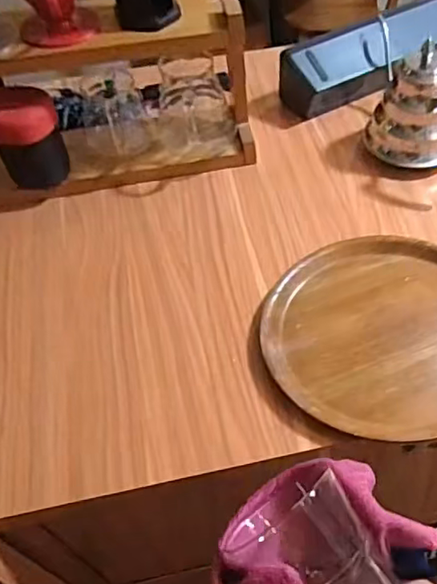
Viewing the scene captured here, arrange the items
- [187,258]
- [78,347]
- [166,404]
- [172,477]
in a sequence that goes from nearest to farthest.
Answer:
[172,477] < [166,404] < [78,347] < [187,258]

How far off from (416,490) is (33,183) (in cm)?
66.0

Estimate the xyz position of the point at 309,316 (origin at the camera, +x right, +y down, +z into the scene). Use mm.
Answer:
(109, 30, 685)

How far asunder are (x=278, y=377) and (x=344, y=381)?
74mm

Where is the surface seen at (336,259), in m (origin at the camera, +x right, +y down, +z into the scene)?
(0.150, -0.040, 0.731)

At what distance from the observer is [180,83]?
0.842 meters

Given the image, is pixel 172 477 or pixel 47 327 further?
pixel 47 327

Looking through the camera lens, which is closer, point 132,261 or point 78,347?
point 78,347

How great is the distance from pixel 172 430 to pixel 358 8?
2.341m

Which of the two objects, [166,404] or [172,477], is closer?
[172,477]

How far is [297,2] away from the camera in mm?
2383

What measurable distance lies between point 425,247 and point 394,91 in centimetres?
23.2

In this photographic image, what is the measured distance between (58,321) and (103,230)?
0.520ft

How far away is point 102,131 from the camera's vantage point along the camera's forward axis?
2.999ft

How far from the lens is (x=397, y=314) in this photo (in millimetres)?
674

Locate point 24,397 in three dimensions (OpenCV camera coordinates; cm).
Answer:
(-21.6, 12.1, 66.5)

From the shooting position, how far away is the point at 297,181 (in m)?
0.861

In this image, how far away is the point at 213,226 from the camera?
0.818 m

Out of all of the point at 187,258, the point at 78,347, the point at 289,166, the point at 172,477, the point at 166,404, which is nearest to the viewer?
the point at 172,477

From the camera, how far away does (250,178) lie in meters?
0.874

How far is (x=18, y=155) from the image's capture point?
2.660 feet

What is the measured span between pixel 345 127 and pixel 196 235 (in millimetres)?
311

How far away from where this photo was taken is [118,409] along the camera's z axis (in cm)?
64.2
